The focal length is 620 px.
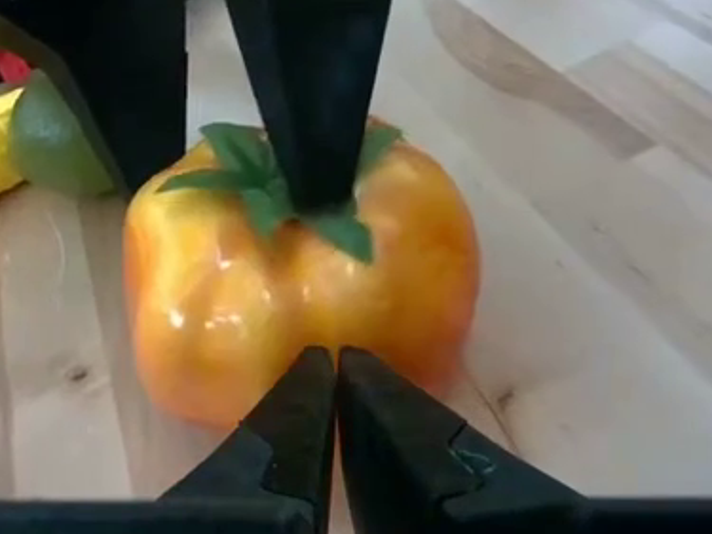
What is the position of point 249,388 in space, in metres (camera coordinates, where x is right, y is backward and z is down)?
(-0.020, -0.115, 0.023)

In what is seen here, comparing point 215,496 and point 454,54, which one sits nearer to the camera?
point 215,496

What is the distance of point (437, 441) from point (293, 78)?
6.4cm

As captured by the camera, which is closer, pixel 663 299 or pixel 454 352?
pixel 454 352

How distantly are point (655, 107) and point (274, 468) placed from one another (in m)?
0.188

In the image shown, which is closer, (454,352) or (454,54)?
(454,352)

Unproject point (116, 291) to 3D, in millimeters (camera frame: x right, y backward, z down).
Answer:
(-79, -195, 8)

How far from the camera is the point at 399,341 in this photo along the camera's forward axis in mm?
120

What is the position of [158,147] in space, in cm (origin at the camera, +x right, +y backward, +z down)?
(-5.7, -17.1, -3.4)

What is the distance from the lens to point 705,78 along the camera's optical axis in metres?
0.209

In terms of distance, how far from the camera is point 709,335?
155 millimetres

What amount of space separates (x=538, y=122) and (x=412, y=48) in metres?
0.067

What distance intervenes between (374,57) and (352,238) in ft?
0.108

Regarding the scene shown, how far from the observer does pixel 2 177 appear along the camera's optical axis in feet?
0.738

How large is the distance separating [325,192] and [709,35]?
17.6cm

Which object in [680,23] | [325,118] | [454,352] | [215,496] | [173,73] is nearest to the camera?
[215,496]

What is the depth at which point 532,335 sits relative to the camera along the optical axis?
0.530 ft

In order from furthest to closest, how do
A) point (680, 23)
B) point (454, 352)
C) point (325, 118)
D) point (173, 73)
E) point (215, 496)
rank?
point (680, 23) > point (173, 73) > point (454, 352) > point (325, 118) > point (215, 496)

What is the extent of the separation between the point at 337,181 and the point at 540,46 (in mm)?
155

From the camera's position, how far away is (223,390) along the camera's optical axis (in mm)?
116

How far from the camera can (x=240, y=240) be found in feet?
0.376

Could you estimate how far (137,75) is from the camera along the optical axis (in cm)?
17.0

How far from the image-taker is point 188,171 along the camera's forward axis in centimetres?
12.6
